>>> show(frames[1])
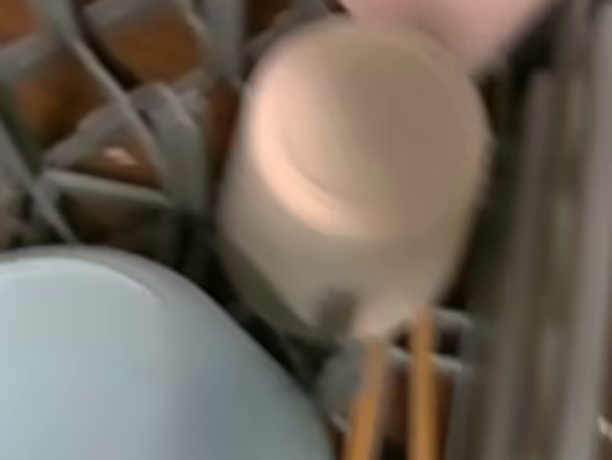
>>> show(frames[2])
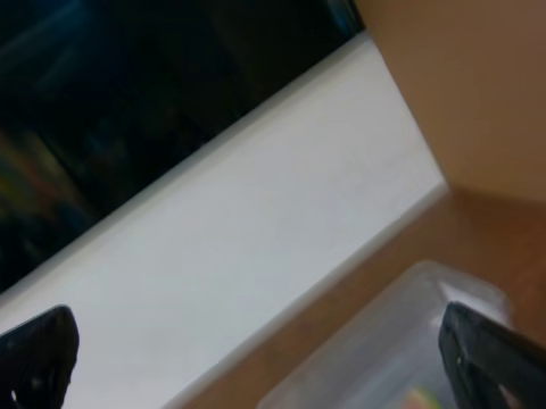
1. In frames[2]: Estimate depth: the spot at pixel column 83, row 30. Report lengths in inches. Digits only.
27.9
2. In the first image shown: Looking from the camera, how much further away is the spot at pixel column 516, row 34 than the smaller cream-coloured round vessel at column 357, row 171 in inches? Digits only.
2.5
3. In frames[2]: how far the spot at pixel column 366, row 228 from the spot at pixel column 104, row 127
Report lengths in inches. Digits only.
23.5
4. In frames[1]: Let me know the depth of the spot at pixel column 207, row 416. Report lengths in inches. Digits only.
7.2
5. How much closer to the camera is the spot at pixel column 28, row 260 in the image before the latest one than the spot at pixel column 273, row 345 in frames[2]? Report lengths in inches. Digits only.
21.3
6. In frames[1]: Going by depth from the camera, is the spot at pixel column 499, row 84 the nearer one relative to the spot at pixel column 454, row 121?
No
